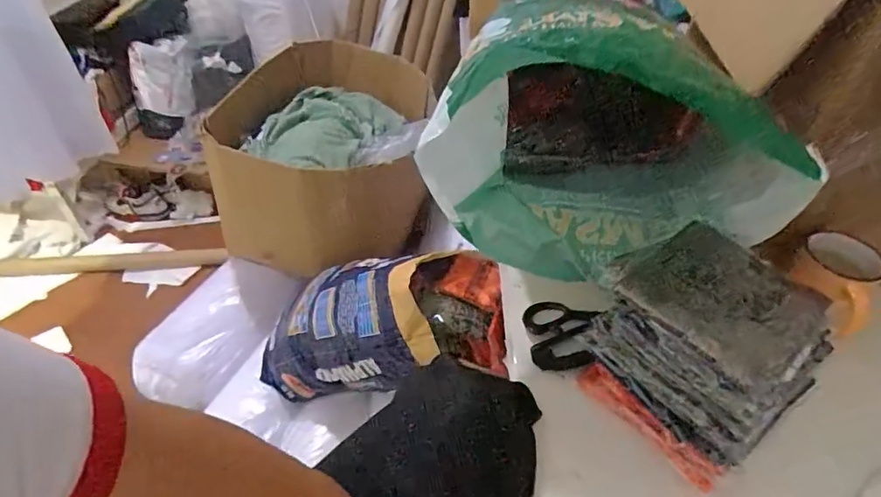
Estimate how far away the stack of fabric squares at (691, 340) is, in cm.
44.6
